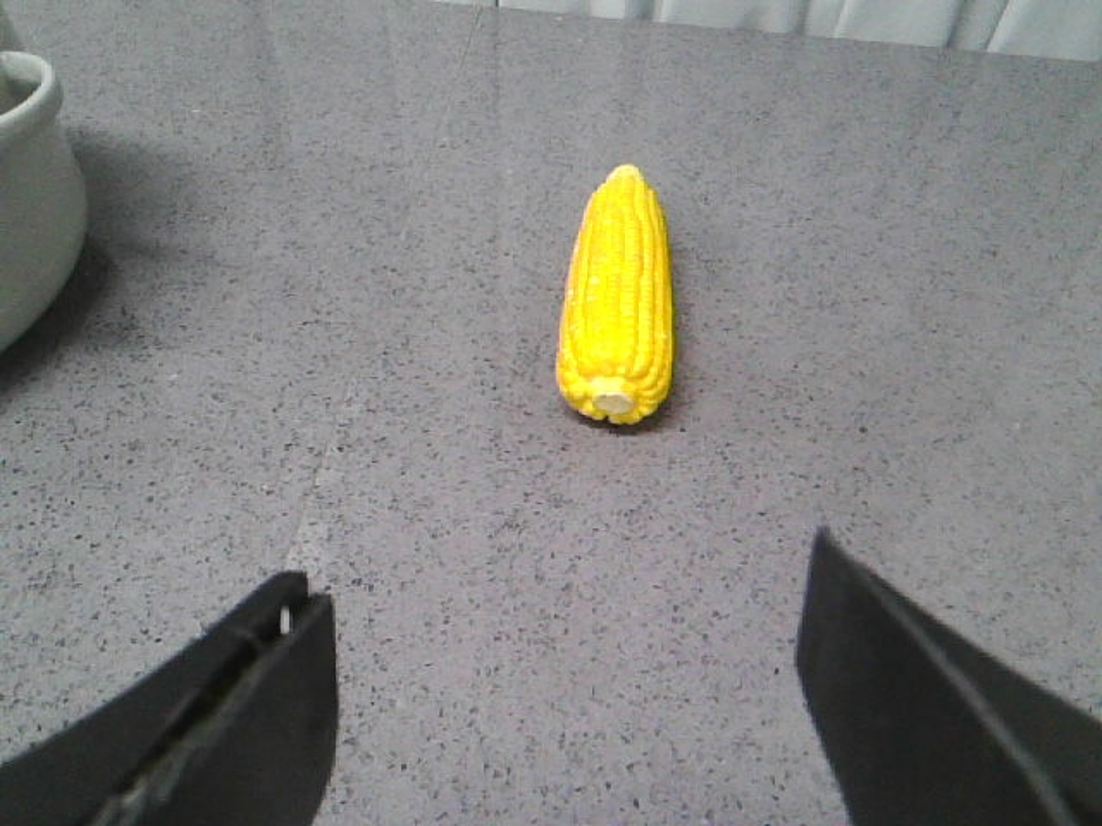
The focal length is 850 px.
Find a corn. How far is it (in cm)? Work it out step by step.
Position in the image: (617, 298)
Endpoints: (565, 289), (674, 300)
Apparent size = √((674 - 565)² + (300 - 289)²) = 110 px
Physical size ≈ 5.1 cm
Distance = focal length · physical size / apparent size = 850 · 5.1 / 110 = 39.4 cm
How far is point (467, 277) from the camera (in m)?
0.45
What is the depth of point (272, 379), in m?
0.39
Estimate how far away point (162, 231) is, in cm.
46.2
